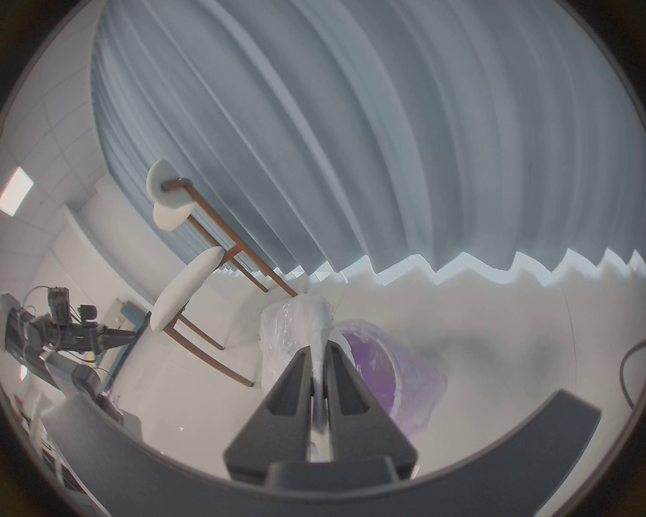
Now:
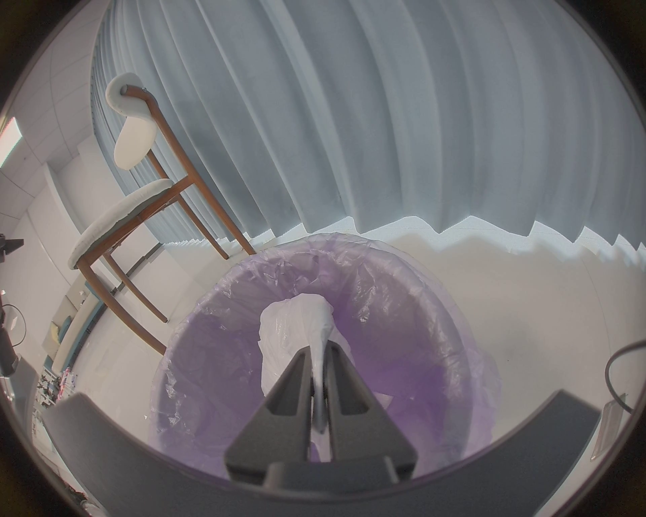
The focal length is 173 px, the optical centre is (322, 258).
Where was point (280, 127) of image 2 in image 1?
[304, 199]
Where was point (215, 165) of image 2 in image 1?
[248, 220]
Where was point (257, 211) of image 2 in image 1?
[288, 252]
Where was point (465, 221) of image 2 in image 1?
[458, 257]
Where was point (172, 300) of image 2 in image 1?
[222, 330]
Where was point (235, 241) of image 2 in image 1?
[268, 277]
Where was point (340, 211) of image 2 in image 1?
[359, 253]
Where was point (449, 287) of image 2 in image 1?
[441, 316]
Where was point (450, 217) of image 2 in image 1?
[443, 259]
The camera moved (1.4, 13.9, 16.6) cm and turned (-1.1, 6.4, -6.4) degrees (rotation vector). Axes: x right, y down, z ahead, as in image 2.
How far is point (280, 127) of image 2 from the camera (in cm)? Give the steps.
Same point in image 1: (304, 199)
Lens distortion: too large to triangulate
Estimated depth ≈ 40.3 cm
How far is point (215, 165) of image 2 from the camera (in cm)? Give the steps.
Same point in image 1: (248, 220)
Lens distortion: too large to triangulate
Estimated depth ≈ 59.9 cm
